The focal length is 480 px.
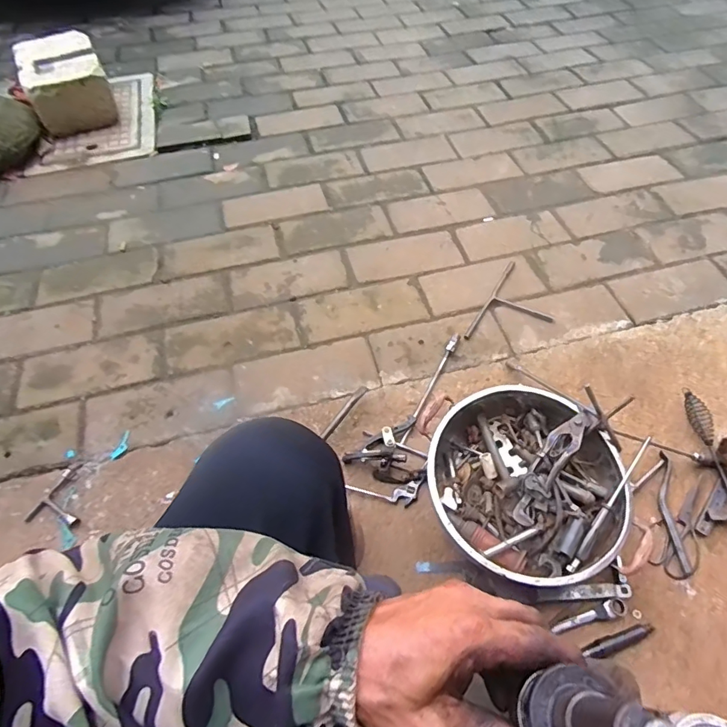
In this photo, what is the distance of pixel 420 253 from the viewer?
1270 mm

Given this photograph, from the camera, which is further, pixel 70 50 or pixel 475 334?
pixel 70 50

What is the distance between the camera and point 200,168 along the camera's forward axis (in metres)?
1.502

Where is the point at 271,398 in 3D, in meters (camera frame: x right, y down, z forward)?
(-0.190, 0.075, 1.020)

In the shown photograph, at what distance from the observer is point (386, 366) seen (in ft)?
3.481

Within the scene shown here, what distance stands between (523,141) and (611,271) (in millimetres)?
619

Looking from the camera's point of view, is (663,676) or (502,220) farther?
(502,220)

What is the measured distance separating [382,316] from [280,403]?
12.83 inches

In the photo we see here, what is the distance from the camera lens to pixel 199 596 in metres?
0.294

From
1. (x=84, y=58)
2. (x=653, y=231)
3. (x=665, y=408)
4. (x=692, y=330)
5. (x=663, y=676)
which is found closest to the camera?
(x=663, y=676)

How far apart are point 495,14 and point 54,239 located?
209.6 cm

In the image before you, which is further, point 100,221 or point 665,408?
point 100,221

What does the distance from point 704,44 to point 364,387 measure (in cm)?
226.2

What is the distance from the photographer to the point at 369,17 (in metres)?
2.177

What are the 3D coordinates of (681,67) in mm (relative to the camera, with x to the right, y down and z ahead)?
(1254, -1162, 1864)

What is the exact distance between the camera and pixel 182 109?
1.665 meters

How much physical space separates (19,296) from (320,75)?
1285 mm

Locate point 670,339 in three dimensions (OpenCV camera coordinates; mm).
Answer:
(709, -56, 1079)

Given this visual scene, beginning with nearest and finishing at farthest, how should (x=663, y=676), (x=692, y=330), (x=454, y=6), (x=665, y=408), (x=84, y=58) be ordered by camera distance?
(x=663, y=676) < (x=665, y=408) < (x=692, y=330) < (x=84, y=58) < (x=454, y=6)

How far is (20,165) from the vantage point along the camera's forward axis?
1.472 m

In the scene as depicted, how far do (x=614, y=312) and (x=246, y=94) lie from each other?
4.695ft

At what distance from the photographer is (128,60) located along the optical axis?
1.808 metres

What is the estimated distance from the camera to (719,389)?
99.5cm
